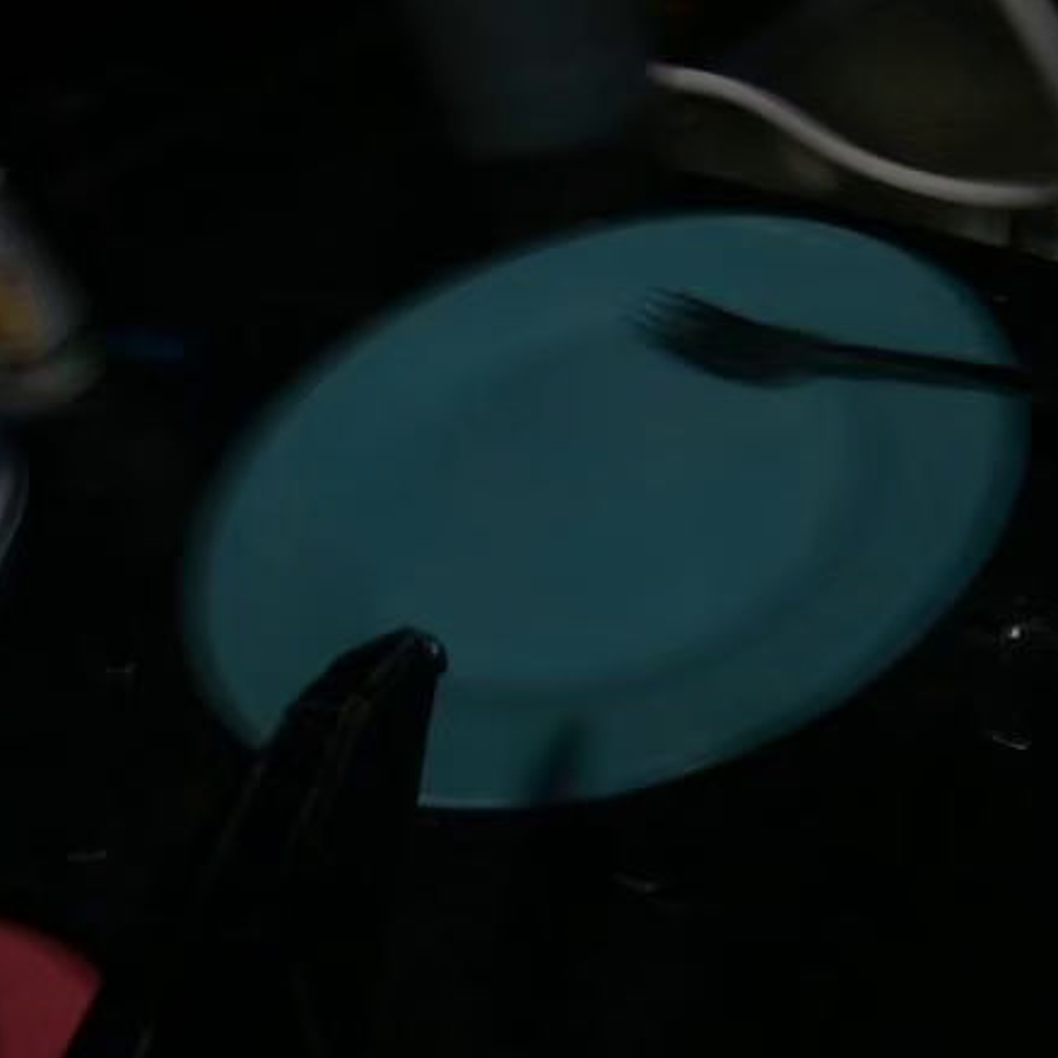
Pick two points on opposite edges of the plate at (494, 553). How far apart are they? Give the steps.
Actual size ≈ 18.8 cm
Endpoints: (196, 662), (950, 388)
Size in pixels = √((950 - 196)² + (662 - 388)²) = 802 px
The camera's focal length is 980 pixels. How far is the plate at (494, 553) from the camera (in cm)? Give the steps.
Distance from the camera = focal length × actual size / size in pixels = 980 × 18.8 / 802 = 23.0 cm
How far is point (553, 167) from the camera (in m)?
0.426
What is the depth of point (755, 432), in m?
0.250
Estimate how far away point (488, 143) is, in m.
0.431
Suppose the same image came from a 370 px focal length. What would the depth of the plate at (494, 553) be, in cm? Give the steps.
Distance from the camera = focal length × actual size / size in pixels = 370 × 18.8 / 802 = 8.7 cm
